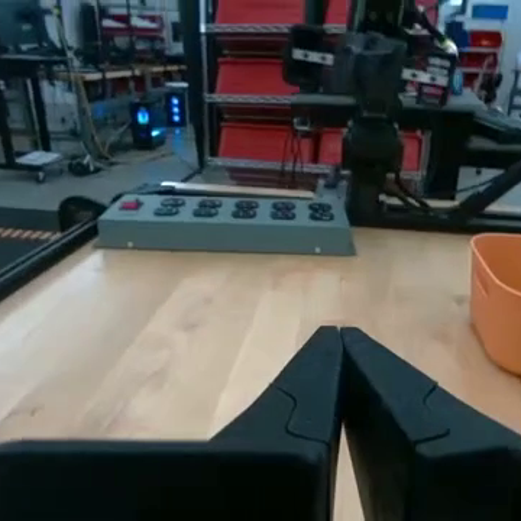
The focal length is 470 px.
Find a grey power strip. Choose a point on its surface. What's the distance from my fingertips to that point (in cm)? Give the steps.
Where the fingertips would meet: at (346, 347), depth ≈ 11.0 cm
Grey power strip: at (191, 223), depth ≈ 60.6 cm
Forward = object depth - fingertip depth = 60.6 - 11.0 = 49.6 cm
Right of the fingertips ≈ -15.4 cm
Down from the fingertips ≈ -7.3 cm
Straight-line distance = √(forward² + right² + down²) = √(49.6² + (-15.4)² + (-7.3)²) = 52.4 cm
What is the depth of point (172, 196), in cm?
71.1
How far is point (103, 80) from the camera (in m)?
5.13
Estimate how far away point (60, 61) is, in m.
4.20
